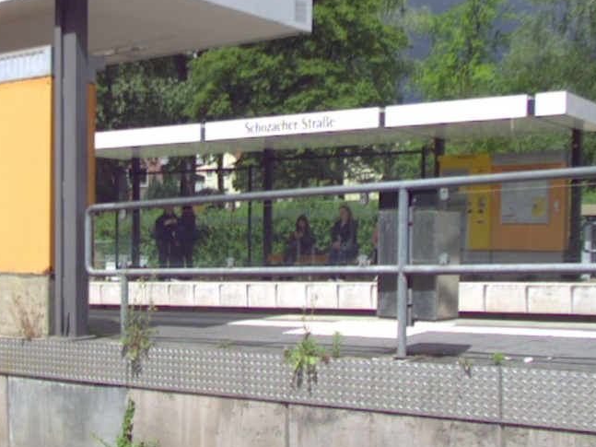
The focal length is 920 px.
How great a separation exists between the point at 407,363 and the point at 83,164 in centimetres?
267

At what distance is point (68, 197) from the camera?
241 inches

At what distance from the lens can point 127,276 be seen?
19.1 ft

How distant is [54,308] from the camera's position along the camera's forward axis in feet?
20.4

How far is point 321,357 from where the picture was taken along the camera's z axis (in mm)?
4973

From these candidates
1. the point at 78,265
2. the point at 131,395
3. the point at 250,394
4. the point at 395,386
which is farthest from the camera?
the point at 78,265

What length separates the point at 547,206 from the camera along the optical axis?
15.4 meters

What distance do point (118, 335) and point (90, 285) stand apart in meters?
0.57

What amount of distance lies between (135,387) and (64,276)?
3.16 ft

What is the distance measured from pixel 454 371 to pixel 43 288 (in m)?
2.98

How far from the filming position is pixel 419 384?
4.63 meters

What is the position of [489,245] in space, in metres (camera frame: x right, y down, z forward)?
(3.09, 0.37, 15.92)

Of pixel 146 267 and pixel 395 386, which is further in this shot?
pixel 146 267

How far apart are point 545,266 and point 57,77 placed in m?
3.45

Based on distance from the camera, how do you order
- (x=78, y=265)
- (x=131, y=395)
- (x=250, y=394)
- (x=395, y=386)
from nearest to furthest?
(x=395, y=386), (x=250, y=394), (x=131, y=395), (x=78, y=265)

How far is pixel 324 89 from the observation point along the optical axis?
35.9 meters

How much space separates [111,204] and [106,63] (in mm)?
1202

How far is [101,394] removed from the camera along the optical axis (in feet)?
19.1

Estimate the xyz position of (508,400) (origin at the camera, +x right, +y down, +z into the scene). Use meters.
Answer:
(0.94, 0.79, 4.39)

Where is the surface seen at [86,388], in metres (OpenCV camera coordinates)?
(-1.38, 1.05, 5.83)

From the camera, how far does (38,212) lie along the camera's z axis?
6.21 metres

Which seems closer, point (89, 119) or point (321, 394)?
point (321, 394)

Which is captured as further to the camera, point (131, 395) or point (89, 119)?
point (89, 119)
